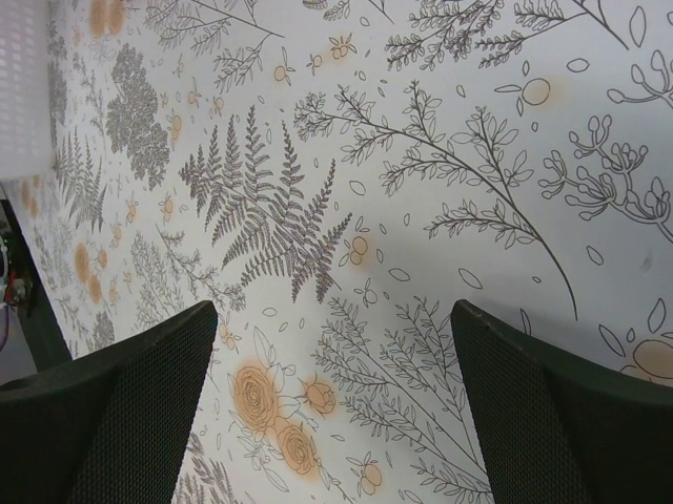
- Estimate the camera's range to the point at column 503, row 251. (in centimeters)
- About 15.1 cm.
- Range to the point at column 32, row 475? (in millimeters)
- About 63 mm.
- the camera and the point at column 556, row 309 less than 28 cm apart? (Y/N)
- Y.
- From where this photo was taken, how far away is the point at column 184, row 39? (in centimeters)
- About 27.9 cm.
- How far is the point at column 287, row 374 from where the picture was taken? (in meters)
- About 0.230 m.
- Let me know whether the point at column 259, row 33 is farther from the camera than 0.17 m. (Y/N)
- Y.
